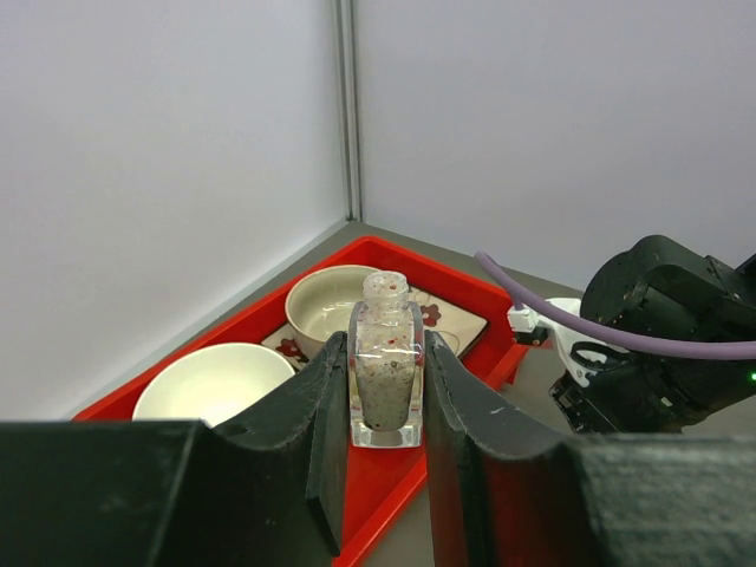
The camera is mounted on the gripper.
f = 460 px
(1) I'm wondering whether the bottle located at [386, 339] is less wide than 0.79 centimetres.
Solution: no
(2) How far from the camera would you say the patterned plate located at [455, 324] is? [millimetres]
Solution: From where the picture was taken, the patterned plate located at [455, 324] is about 592 millimetres away.
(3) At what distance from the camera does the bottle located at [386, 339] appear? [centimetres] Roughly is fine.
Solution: Measured from the camera, the bottle located at [386, 339] is 12 centimetres away.
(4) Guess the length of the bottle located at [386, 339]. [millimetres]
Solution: Taking its longest dimension, the bottle located at [386, 339] measures about 49 millimetres.
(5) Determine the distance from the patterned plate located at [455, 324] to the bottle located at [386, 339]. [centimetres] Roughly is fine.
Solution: The real-world distance between the patterned plate located at [455, 324] and the bottle located at [386, 339] is approximately 48 centimetres.
